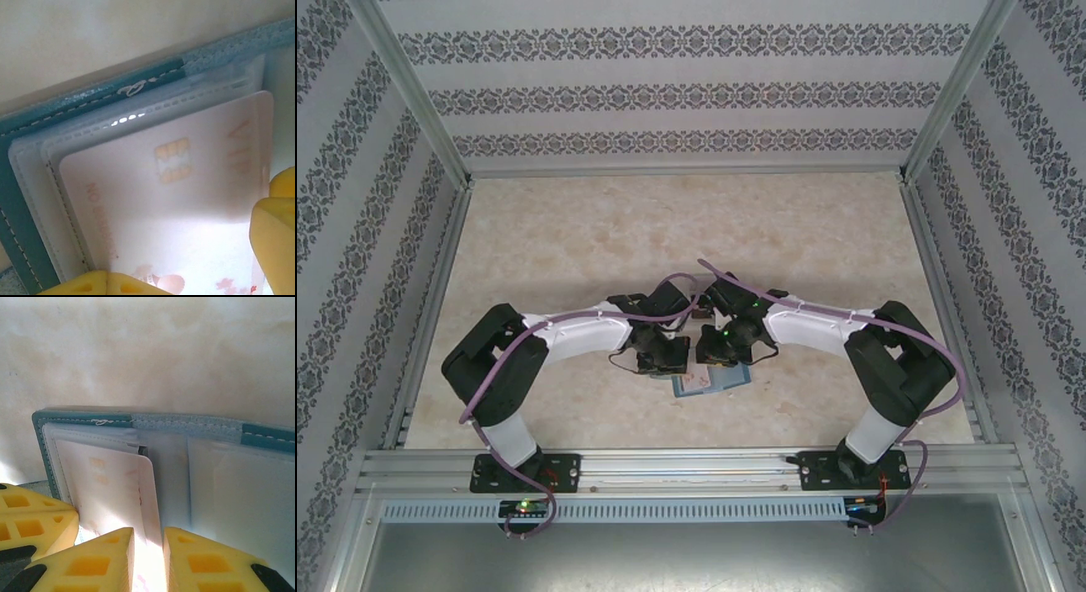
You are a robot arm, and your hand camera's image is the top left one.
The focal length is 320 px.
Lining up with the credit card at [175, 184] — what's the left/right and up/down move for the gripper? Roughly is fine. 18 mm right, 30 mm up
